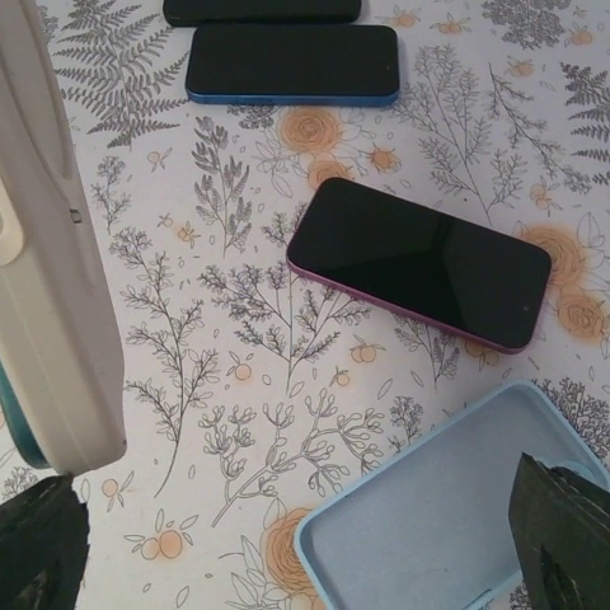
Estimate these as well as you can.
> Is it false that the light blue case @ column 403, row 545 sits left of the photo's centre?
yes
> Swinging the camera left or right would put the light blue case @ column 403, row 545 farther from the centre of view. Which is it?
left
